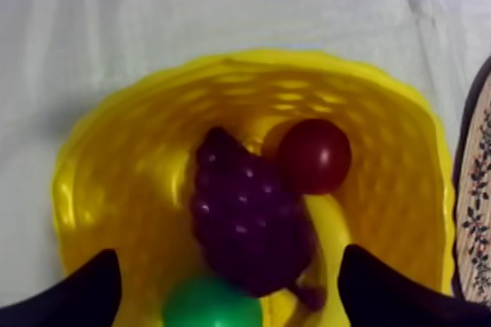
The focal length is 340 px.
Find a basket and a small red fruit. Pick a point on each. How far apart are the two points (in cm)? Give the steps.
Basket: at (245, 91), depth ≈ 18.9 cm
Small red fruit: at (313, 151), depth ≈ 21.8 cm
Offset across the image ≈ 5.7 cm
Depth offset = 21.8 - 18.9 = 2.9 cm
Straight-line distance = sqrt(offset across the image^2 + depth offset^2) = sqrt(5.7^2 + 2.9^2) = 6.4 cm
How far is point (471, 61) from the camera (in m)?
0.221
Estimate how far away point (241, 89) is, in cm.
18.6
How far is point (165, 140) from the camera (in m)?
0.225
